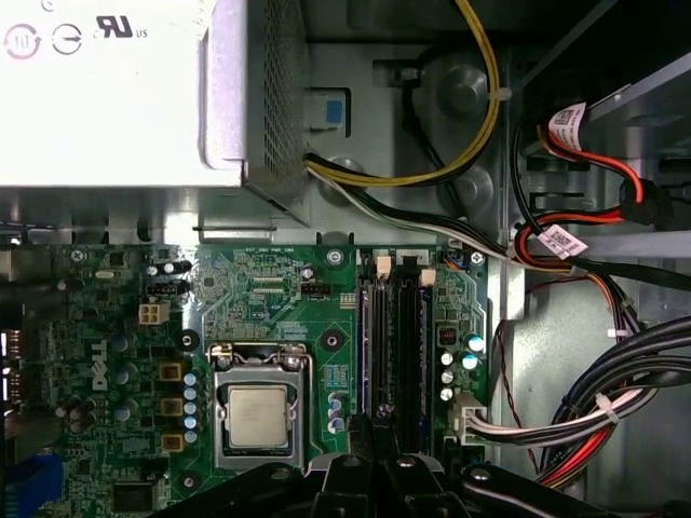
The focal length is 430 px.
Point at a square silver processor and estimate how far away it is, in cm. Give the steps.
Position in the image: (257, 409)
Opposite edges: (257, 385), (257, 447)
Apparent size = 447 − 385 = 62 px
Actual size ≈ 3.2 cm
Depth = focal length × actual size / apparent size = 430 × 3.2 / 62 = 22.2 cm
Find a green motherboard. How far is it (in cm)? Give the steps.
Position in the image: (176, 366)
Opposite edges: (31, 382), (485, 379)
Apparent size = √((485 − 31)² + (382 − 379)²) = 454 px
Actual size ≈ 23.7 cm
Depth = focal length × actual size / apparent size = 430 × 23.7 / 454 = 22.4 cm
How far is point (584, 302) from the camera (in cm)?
23.8
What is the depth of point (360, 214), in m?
0.229
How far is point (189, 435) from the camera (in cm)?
21.5
